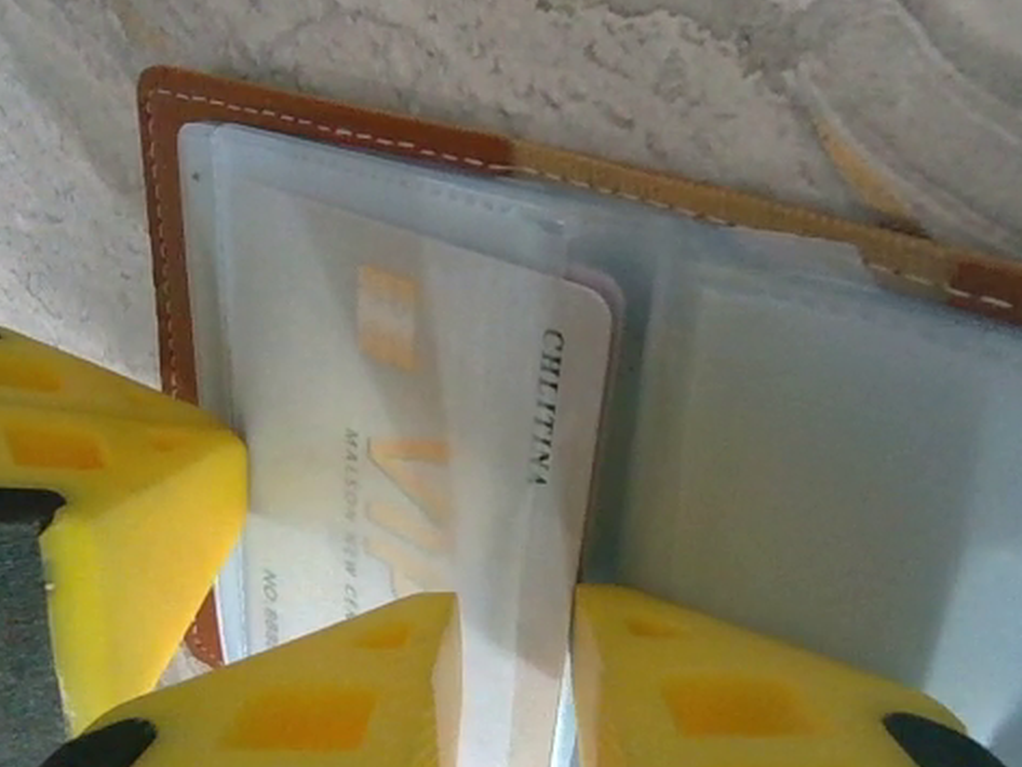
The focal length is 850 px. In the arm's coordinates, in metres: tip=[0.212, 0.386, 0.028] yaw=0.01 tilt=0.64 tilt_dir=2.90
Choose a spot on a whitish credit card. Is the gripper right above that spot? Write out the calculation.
Whitish credit card: pixel (422, 377)
Spot straight below the gripper: (530, 616)
Error right in the image ≈ -0.014 m
Error up in the image ≈ 0.026 m
Image right, in the arm's axes = (cos(yaw), sin(yaw)) = (cos(0.01), sin(0.01)) = (1.000, 0.010)
Image up, in the arm's axes = (-sin(yaw), cos(yaw)) = (-0.010, 1.000)
Move = error right × image right + error up × image up = -0.014 × (1.000, 0.010) + 0.026 × (-0.010, 1.000) = (-0.014, 0.026) m
Target = tip + move = (0.212, 0.386) + (-0.014, 0.026) = (0.198, 0.412) m
Distance to move = √((-0.014)² + 0.026²) = 0.030 m
Lined up (within 0.02 m)? 0.030 ≥ 0.02, so no
